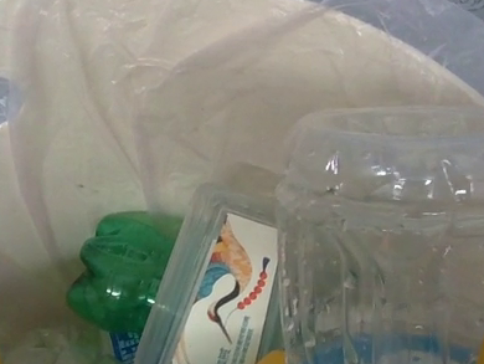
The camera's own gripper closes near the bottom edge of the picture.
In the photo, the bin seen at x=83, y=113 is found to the left of the gripper.
